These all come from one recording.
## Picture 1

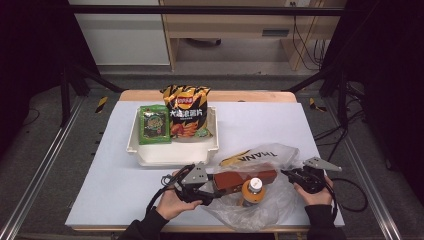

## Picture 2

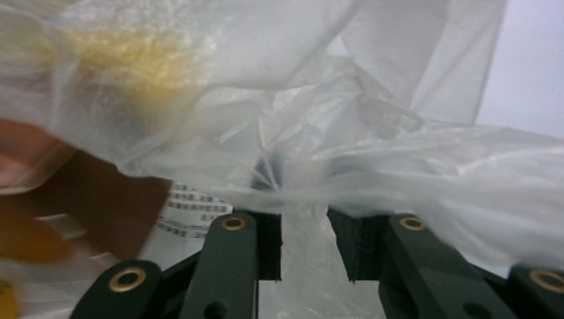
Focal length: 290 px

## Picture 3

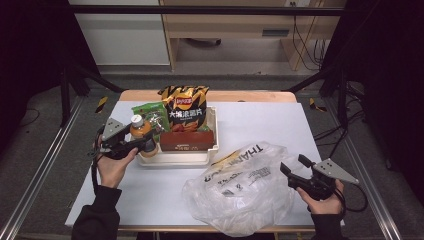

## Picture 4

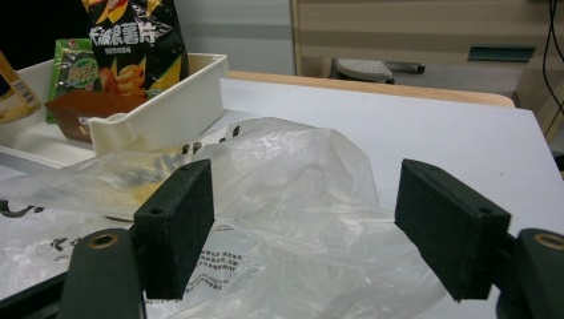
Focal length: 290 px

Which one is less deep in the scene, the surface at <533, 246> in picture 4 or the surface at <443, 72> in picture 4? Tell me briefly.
The surface at <533, 246> in picture 4 is closer.

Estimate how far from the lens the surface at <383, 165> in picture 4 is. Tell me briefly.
That's 29.6 centimeters.

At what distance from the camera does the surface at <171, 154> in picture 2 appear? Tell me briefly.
Roughly 17.4 centimeters from the viewpoint.

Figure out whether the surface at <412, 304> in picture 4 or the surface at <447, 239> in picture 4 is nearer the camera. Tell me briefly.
The surface at <447, 239> in picture 4, it seems.

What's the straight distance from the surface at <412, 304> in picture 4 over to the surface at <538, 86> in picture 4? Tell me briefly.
My estimate is 165.5 centimeters.

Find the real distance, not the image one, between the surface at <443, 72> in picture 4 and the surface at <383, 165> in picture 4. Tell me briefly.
Around 199.1 centimeters.

